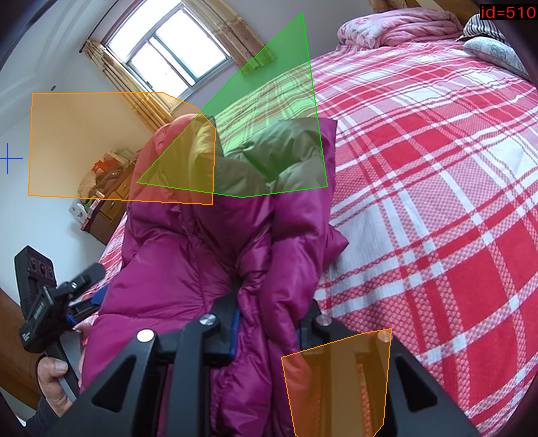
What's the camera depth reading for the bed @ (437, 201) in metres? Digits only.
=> 0.103
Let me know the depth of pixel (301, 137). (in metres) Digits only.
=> 0.119
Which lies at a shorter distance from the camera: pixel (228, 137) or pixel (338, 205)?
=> pixel (338, 205)
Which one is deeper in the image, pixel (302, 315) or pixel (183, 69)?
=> pixel (183, 69)
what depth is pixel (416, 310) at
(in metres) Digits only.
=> 0.079
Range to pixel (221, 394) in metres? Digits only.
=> 0.065
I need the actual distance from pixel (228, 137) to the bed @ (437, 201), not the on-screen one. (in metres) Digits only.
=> 0.537
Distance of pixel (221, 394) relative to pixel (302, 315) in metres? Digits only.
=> 0.050
